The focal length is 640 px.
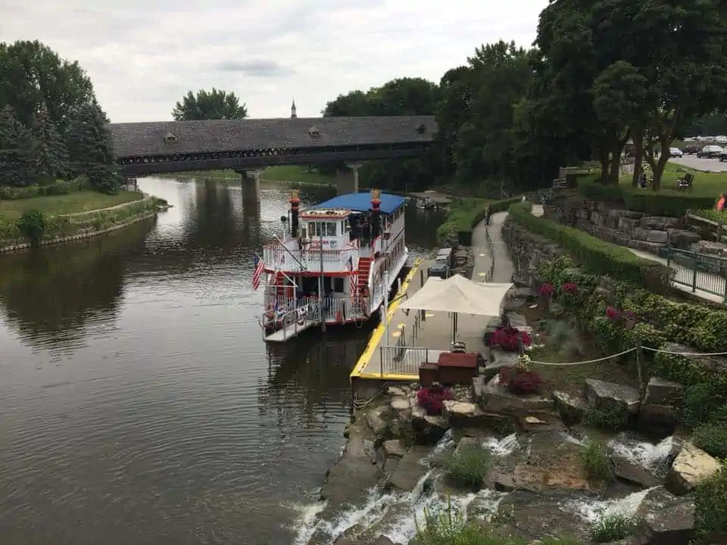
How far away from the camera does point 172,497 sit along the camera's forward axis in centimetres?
1636

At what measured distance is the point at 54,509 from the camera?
15977 millimetres

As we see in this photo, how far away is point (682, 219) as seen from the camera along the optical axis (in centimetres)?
2577

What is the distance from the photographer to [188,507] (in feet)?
52.2

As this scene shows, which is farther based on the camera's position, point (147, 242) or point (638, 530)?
point (147, 242)

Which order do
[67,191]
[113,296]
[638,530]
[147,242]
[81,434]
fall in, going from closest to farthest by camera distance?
[638,530]
[81,434]
[113,296]
[147,242]
[67,191]

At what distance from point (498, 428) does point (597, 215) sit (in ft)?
59.8

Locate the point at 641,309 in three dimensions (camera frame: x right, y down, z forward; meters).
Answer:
(7.76, 1.05, 17.97)

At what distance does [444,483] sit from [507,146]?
196 ft

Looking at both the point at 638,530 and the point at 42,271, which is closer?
the point at 638,530

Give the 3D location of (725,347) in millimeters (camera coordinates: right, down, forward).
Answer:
(8461, 1745, 15078)

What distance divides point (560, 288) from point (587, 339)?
3.08 meters

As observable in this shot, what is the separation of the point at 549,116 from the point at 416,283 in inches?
429

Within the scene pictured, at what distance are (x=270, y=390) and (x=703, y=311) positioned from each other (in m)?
14.2

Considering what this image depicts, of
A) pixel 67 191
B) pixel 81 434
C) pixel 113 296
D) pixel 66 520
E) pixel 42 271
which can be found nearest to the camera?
pixel 66 520

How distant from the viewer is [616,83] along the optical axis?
26578 mm

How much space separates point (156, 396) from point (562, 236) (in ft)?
58.0

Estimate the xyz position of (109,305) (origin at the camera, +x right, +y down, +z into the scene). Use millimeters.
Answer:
(-13676, 1773, 34688)

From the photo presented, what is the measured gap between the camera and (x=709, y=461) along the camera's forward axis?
12.5 metres

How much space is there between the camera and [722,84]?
27141mm

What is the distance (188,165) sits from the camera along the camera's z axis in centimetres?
7744

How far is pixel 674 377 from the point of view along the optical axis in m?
15.5

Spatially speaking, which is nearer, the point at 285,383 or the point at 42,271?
the point at 285,383
